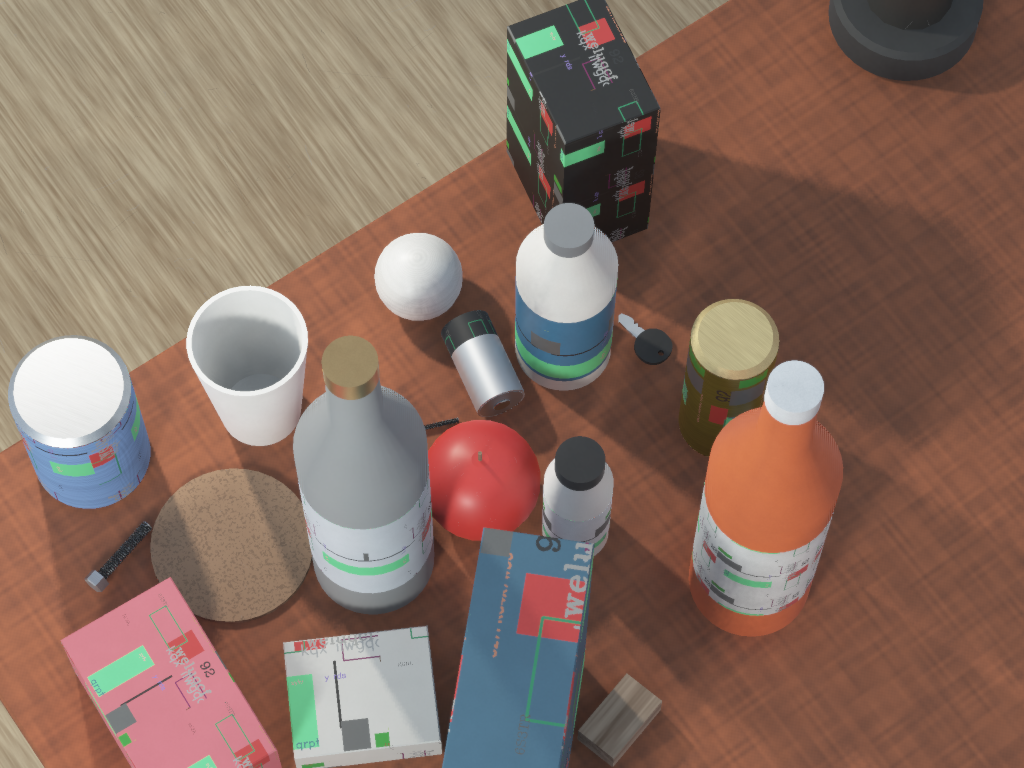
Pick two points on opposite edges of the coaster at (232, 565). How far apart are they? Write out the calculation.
Actual size ~ 10.1 cm
Edge pixels: (215, 471), (243, 621)
Size in pixels = sqrt((243 - 215)**2 + (621 - 471)**2) = 153 px
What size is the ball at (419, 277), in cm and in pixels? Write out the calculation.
Actual size ~ 5.6 cm
Edge pixels: (419, 233), (419, 320)
Size in pixels = 320 - 233 = 87 px
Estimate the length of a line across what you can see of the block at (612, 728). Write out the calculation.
Actual size ~ 5.0 cm
Edge pixels: (593, 751), (645, 689)
Size in pixels = sqrt((645 - 593)**2 + (751 - 689)**2) = 81 px
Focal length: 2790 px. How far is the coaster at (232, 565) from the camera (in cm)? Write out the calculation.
Distance from the camera = focal length * actual size / size in pixels = 2790 * 10.1 / 153 = 184.2 cm
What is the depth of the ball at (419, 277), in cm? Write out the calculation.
Distance from the camera = focal length * actual size / size in pixels = 2790 * 5.6 / 87 = 179.6 cm
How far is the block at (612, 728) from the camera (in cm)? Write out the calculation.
Distance from the camera = focal length * actual size / size in pixels = 2790 * 5.0 / 81 = 172.2 cm
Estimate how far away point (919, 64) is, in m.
1.87
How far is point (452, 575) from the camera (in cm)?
174.7
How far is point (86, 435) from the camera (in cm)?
166.5
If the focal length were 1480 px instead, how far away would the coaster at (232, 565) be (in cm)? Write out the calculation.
Distance from the camera = focal length * actual size / size in pixels = 1480 * 10.1 / 153 = 97.7 cm
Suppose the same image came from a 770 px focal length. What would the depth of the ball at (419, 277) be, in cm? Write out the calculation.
Distance from the camera = focal length * actual size / size in pixels = 770 * 5.6 / 87 = 49.6 cm
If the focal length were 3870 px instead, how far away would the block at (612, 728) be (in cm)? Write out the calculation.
Distance from the camera = focal length * actual size / size in pixels = 3870 * 5.0 / 81 = 238.9 cm
